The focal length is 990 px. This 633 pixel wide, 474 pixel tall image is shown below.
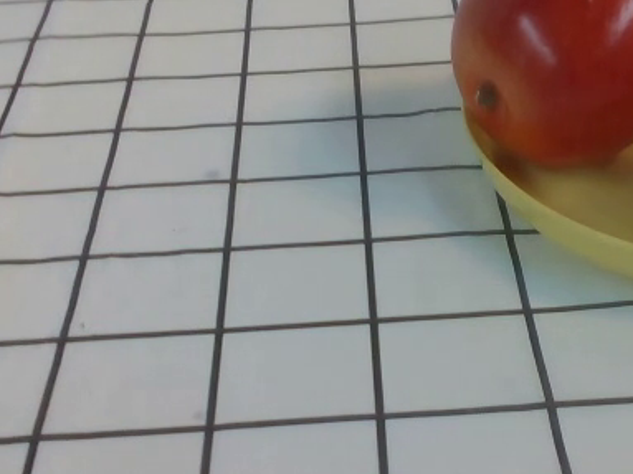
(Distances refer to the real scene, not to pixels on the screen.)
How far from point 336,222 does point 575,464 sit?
0.128 meters

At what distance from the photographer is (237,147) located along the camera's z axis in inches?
15.38

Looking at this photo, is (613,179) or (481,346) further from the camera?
(613,179)

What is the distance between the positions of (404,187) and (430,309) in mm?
66

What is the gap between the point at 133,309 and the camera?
32.2cm

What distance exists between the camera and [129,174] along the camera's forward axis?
383mm

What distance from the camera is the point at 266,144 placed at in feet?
1.283

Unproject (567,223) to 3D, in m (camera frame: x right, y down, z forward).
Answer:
(0.078, -0.004, 0.307)

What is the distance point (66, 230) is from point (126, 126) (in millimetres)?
67

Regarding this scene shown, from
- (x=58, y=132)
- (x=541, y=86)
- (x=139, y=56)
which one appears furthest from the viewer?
(x=139, y=56)

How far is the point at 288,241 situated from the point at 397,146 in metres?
0.068

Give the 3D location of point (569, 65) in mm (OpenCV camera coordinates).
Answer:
(78, -53, 310)

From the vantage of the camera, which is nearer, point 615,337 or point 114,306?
point 615,337

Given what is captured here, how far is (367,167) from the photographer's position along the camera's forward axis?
0.373 m

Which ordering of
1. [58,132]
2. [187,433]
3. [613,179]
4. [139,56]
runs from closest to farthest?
[187,433] < [613,179] < [58,132] < [139,56]

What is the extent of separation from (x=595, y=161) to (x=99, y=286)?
0.172m

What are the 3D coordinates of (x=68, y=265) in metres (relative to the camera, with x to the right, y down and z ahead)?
(-0.083, 0.010, 0.343)

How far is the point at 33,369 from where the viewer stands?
1.001 ft

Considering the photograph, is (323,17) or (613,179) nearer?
(613,179)

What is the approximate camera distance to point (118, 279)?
1.097 feet

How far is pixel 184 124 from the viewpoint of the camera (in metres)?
0.407

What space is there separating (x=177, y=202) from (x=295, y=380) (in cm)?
10.2

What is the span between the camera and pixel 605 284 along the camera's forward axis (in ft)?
1.021
